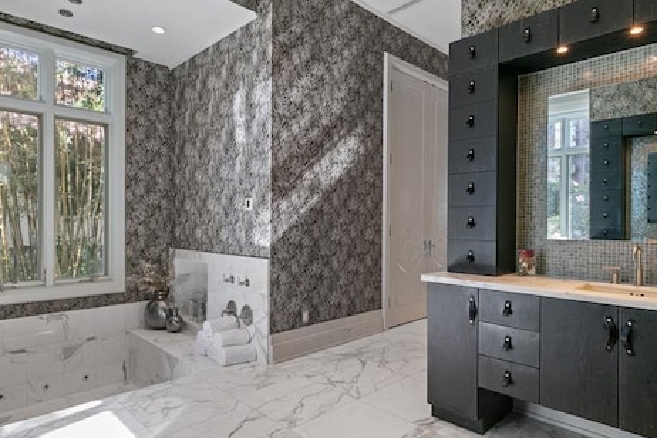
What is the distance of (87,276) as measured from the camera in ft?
14.5

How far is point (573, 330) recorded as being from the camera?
2.12 metres

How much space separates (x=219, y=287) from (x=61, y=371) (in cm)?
178

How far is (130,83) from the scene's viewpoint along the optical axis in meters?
4.67

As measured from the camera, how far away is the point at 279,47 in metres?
3.61

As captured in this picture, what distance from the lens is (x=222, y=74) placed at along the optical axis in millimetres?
4193

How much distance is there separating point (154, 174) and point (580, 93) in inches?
170

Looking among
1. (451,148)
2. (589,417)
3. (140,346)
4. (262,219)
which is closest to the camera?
(589,417)

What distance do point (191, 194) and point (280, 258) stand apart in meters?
1.69

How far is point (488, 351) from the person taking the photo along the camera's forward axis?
2392mm

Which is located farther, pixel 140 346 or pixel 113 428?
pixel 140 346

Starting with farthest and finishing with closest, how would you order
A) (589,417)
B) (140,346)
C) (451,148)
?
(140,346) → (451,148) → (589,417)

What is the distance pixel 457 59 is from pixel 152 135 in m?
3.58

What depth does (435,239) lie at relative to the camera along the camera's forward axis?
17.2 ft

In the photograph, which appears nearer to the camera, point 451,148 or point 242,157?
point 451,148

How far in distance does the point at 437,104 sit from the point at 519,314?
143 inches

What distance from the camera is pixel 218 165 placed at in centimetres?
425

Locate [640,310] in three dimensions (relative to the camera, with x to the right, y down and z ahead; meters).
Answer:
(1.45, 0.43, 1.94)

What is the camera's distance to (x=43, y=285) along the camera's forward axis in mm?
4053

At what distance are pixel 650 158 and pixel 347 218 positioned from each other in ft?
8.12

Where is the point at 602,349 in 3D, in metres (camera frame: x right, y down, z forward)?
(1.34, 0.64, 2.04)

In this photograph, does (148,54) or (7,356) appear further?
(148,54)

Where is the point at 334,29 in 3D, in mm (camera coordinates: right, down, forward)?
(57, -1851, 4055)
